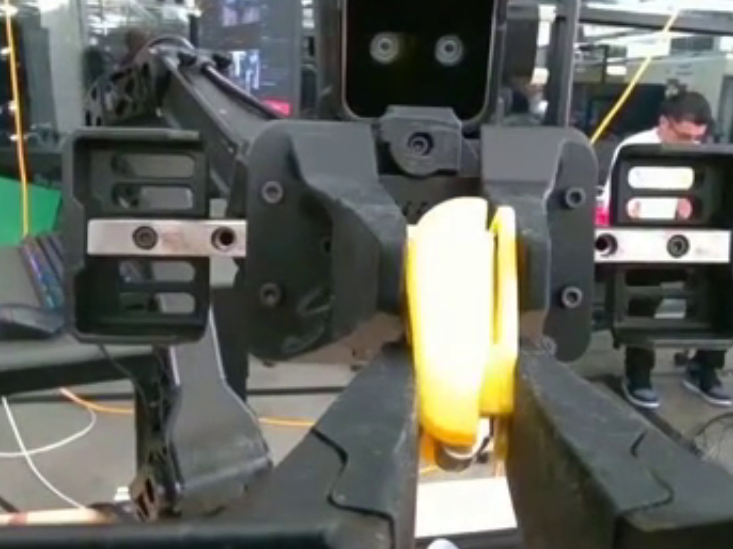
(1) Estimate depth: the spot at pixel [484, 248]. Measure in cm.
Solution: About 10.6 centimeters.
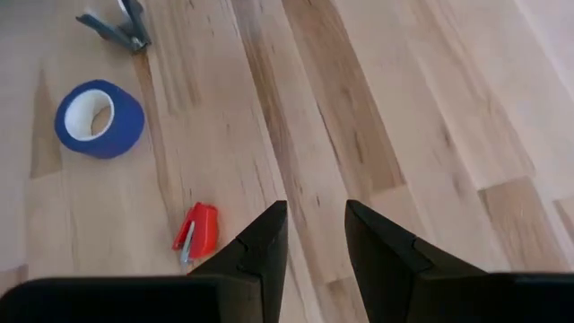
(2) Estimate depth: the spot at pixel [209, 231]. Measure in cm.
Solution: About 21.1 centimeters.
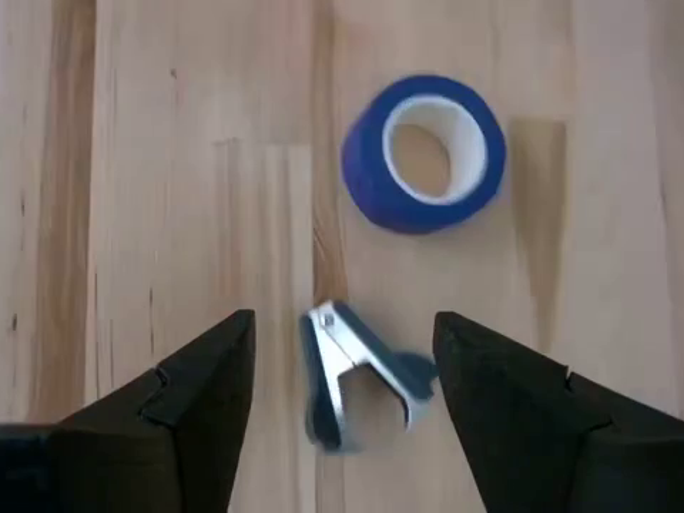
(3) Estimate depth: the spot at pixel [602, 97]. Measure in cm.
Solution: About 23.9 centimeters.
